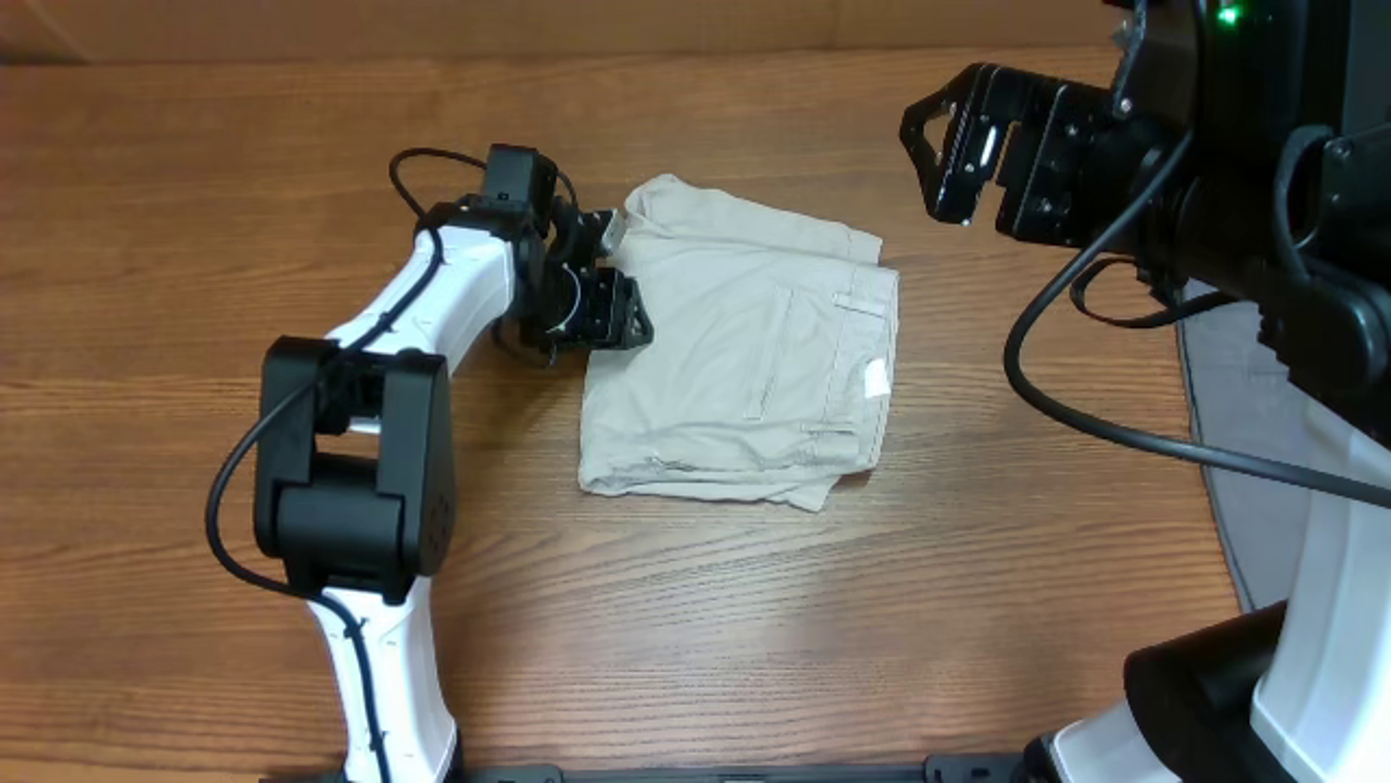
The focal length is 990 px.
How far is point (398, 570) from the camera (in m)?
0.531
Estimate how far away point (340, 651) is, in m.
0.585
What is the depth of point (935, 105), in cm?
45.9
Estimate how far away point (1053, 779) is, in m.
0.687
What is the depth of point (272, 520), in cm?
52.4
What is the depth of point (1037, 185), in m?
0.416
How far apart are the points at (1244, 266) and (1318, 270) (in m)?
0.054
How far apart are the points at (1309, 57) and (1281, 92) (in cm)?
1.3
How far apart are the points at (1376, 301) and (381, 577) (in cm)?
46.1
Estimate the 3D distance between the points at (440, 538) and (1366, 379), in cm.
43.8
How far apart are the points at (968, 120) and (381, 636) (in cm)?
42.0
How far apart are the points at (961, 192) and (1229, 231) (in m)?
0.112
